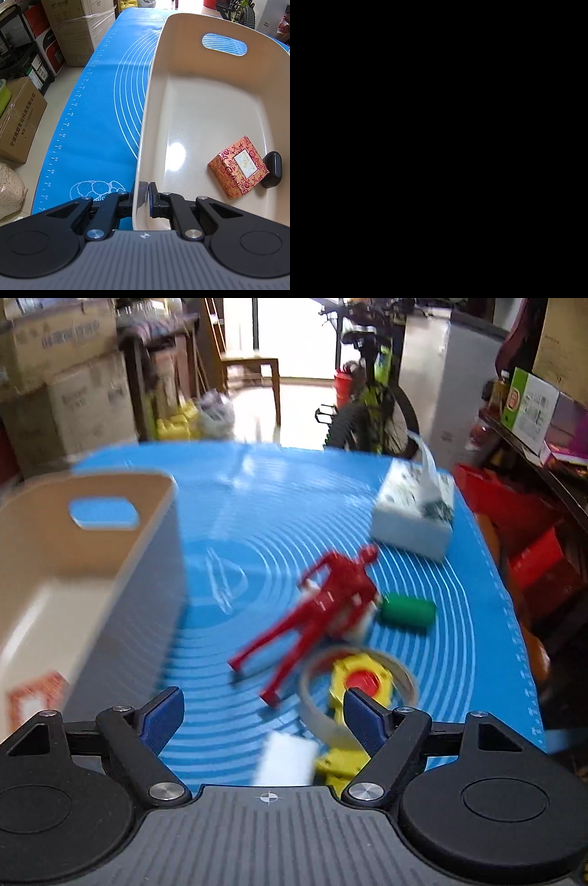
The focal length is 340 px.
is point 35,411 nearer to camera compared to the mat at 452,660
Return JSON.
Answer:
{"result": false}
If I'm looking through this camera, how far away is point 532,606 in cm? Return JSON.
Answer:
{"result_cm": 69.9}
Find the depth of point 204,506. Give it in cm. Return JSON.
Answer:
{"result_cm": 41.2}
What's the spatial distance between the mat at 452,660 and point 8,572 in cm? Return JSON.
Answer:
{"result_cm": 43.0}
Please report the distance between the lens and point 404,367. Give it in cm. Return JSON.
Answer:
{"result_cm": 145.9}
